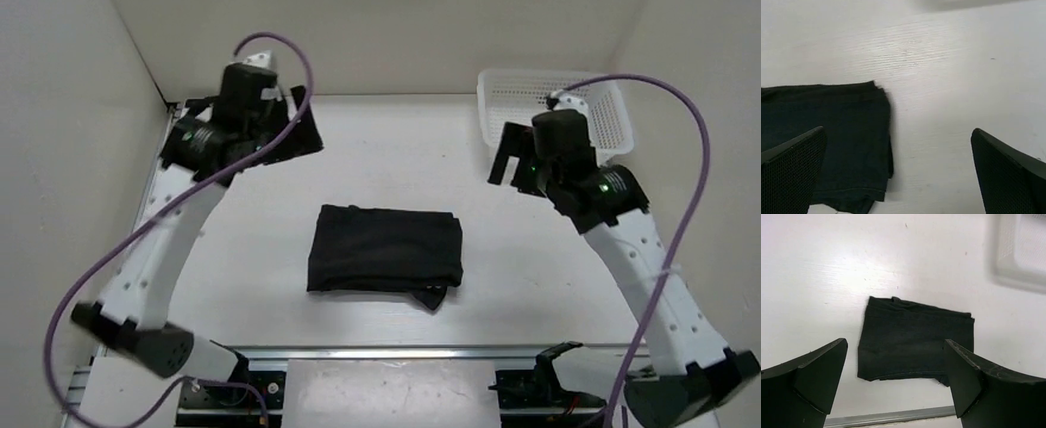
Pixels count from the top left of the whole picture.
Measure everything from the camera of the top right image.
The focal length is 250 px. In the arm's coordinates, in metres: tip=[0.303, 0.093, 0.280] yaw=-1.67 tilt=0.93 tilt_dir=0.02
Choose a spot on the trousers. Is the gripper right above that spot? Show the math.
Trousers: at (848, 140)
Where the gripper would land: (930, 121)
Offset right in the picture ≈ -0.131 m
Offset up in the picture ≈ -0.030 m
Picture right, in the arm's axes = (cos(yaw), sin(yaw)) = (cos(-1.67), sin(-1.67)) = (-0.099, -0.995)
Picture up, in the arm's axes = (-sin(yaw), cos(yaw)) = (0.995, -0.099)
Move = offset right * picture right + offset up * picture up = -0.131 * (-0.099, -0.995) + (-0.030) * (0.995, -0.099) = (-0.017, 0.133) m
Goal = tip + move = (0.303, 0.093) + (-0.017, 0.133) = (0.286, 0.226) m
Distance to move = sqrt((-0.017)^2 + 0.133^2) = 0.134 m
Lined up (within 0.02 m)? 0.134 >= 0.02, so no
